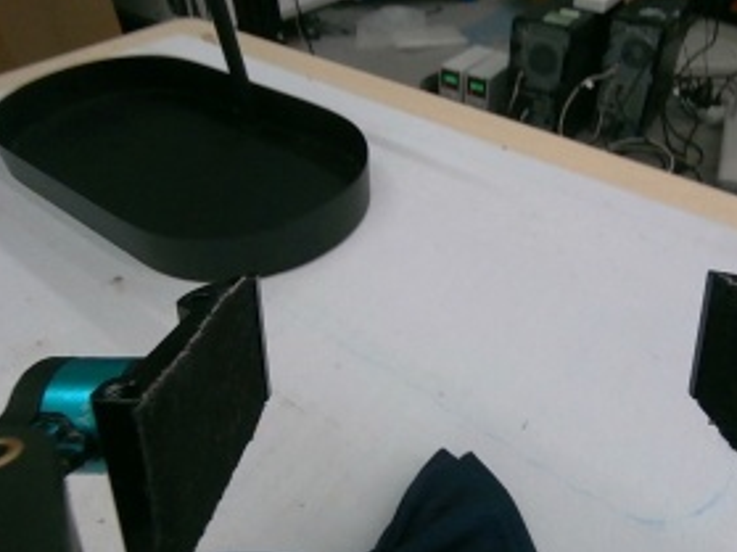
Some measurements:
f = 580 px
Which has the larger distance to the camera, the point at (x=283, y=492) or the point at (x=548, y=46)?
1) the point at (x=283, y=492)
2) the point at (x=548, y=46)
2
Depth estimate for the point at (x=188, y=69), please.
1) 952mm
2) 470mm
2
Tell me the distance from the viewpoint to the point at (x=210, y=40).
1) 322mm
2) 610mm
2
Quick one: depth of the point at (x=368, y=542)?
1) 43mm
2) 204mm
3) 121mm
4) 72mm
2
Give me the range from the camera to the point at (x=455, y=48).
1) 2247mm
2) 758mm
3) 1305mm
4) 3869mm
1
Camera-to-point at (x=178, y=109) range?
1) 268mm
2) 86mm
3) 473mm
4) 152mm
3
